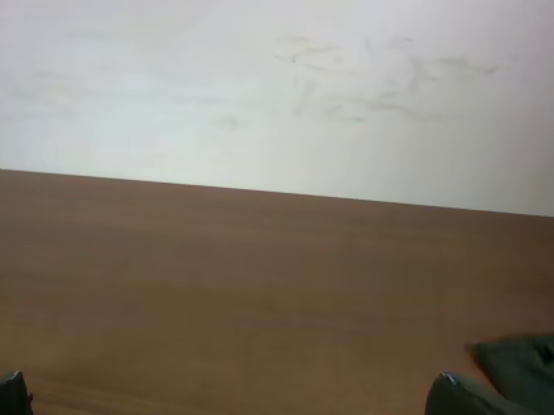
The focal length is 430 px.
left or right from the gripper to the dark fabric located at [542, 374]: right
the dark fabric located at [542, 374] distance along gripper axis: 16.8 cm
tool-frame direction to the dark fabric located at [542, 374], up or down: down
